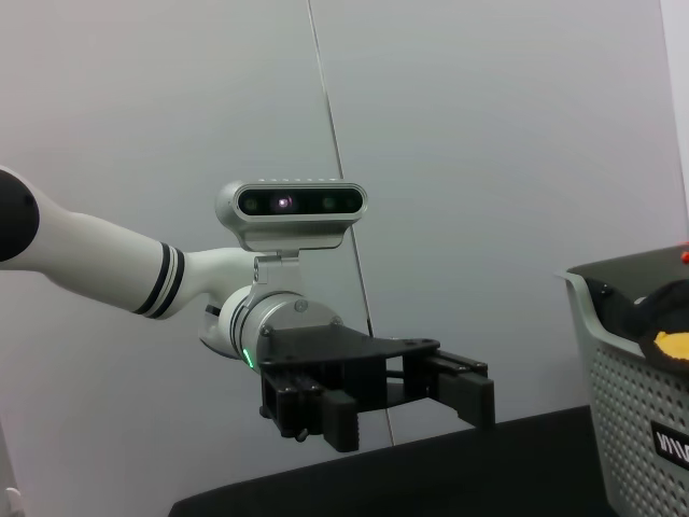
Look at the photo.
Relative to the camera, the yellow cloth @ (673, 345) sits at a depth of 35.9 cm.
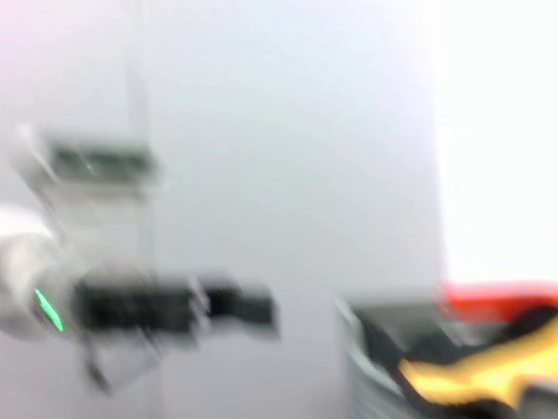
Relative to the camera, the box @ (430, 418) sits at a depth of 46.0 cm.
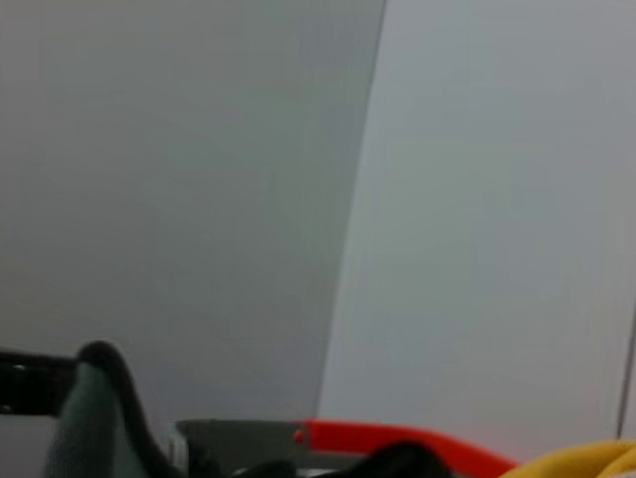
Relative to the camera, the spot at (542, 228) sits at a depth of 65.0 cm.
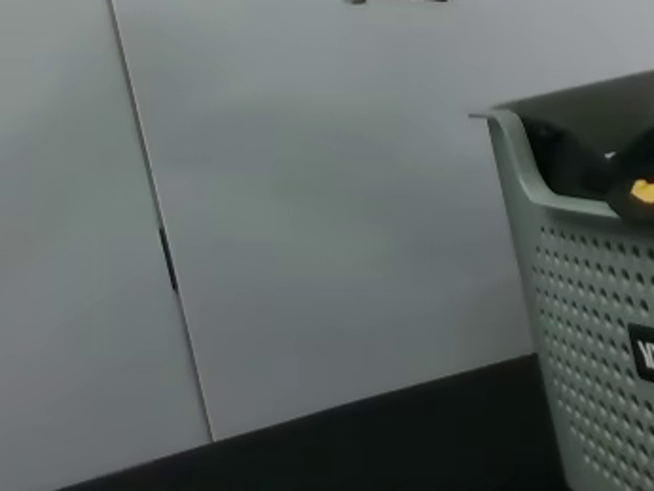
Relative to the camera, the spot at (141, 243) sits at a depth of 73.0 cm.
